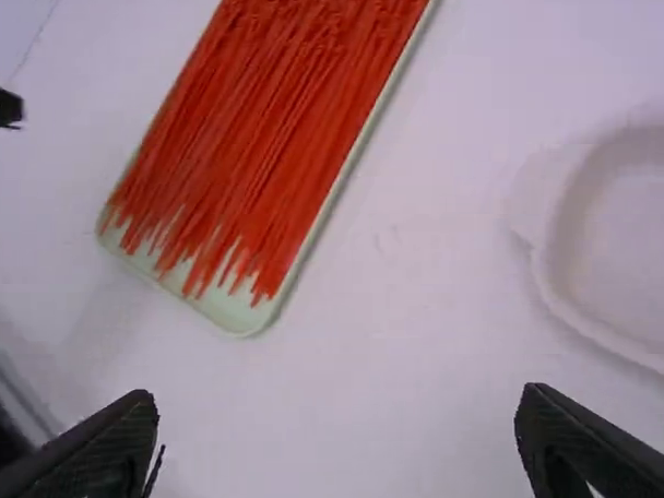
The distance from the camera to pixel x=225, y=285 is 381 millimeters.
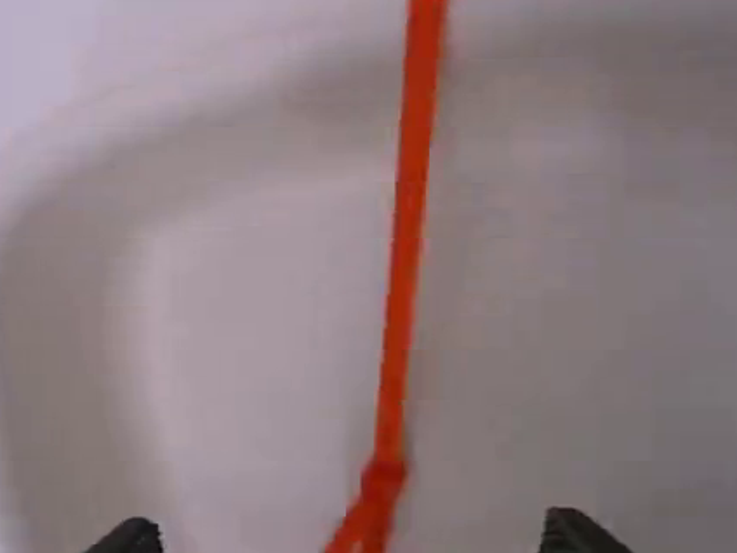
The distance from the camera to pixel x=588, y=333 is 146 millimeters.
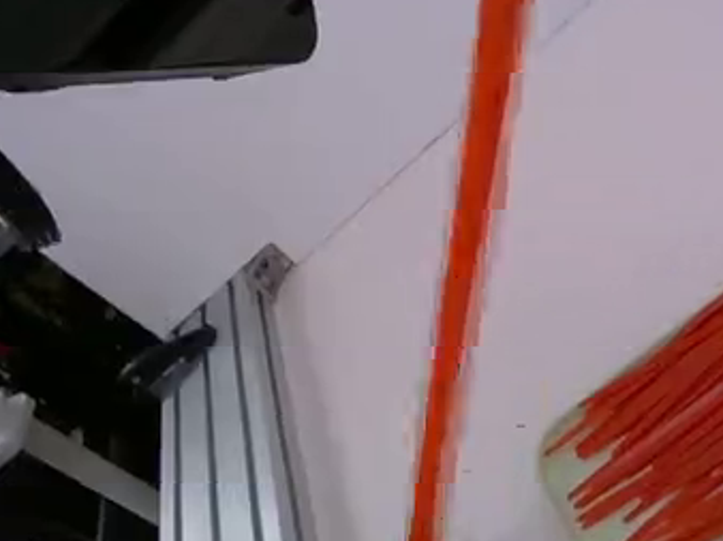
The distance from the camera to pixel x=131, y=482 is 1265 millimeters.
